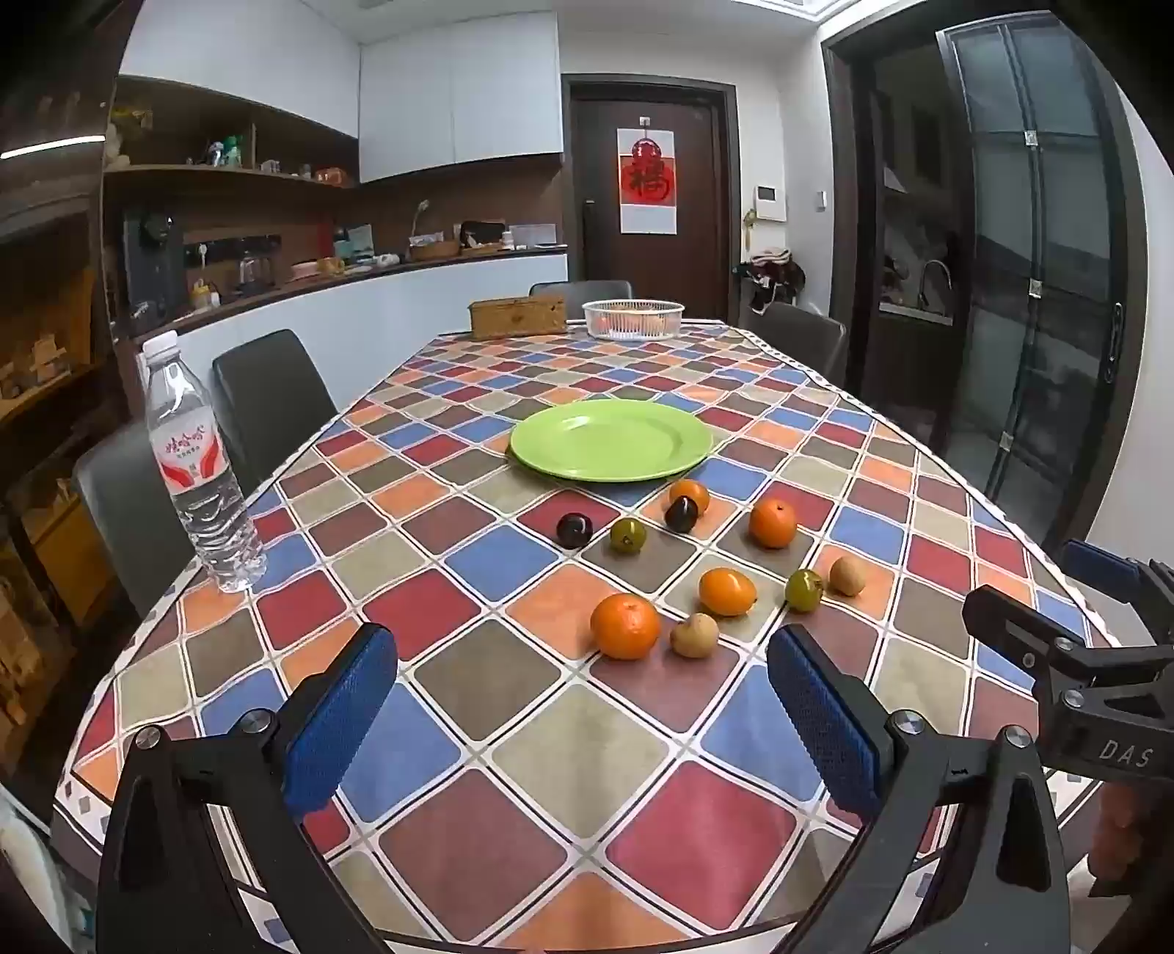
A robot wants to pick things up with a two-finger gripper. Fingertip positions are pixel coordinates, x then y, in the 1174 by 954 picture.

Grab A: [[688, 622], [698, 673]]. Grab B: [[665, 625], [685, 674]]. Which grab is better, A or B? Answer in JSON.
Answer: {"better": "A", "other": "blocked"}

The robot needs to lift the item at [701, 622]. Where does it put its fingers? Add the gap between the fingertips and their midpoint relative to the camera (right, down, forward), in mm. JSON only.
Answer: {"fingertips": [[688, 610], [699, 688]], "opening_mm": 61, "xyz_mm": [66, 87, 251]}

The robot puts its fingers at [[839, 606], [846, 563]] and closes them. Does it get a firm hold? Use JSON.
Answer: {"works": true}

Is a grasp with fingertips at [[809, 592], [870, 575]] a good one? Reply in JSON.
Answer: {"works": false, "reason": "blocked"}

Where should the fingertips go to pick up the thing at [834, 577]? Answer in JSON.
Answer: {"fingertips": [[808, 574], [879, 587]]}

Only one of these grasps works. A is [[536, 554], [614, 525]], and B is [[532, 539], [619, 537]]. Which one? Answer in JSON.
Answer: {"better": "A", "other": "blocked"}

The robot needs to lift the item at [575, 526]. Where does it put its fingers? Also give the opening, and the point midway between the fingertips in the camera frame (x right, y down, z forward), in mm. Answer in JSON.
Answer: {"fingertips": [[548, 548], [601, 528]], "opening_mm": 48, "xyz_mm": [-5, 31, 351]}

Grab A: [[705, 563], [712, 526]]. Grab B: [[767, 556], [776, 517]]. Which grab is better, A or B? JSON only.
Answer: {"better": "B", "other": "misses"}

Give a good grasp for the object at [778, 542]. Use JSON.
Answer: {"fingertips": [[733, 527], [805, 550]]}

